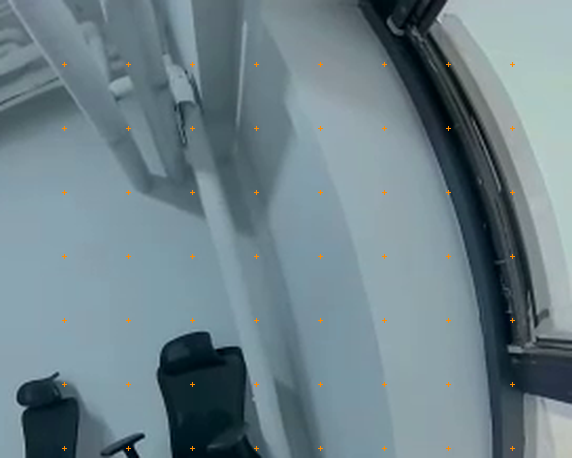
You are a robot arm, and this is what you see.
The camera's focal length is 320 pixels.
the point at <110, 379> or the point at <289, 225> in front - The point at <289, 225>
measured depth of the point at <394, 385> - 1.8 ft
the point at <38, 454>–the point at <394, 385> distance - 5.4 ft
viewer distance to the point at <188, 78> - 4.4 ft
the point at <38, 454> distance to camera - 3.2 ft
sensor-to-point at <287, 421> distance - 4.4 ft
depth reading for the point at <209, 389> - 4.1 ft
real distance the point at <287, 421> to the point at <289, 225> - 3.1 ft
